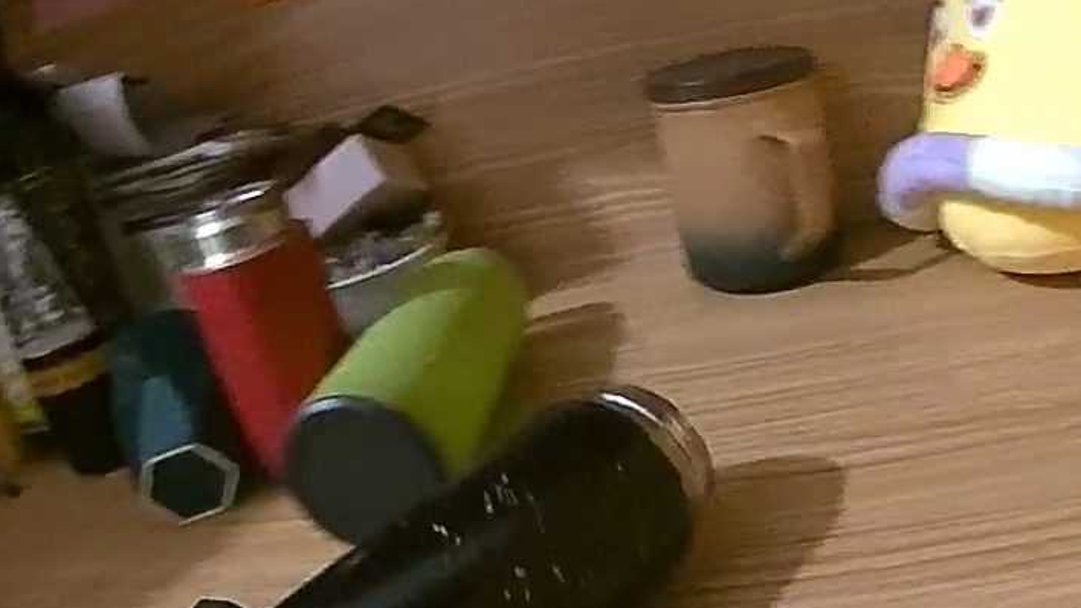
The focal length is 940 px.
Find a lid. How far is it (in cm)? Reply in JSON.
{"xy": [742, 69], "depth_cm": 45.2}
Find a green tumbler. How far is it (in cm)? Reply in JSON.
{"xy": [394, 420], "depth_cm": 31.2}
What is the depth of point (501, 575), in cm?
22.8
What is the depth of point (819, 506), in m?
0.311
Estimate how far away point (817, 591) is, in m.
0.270
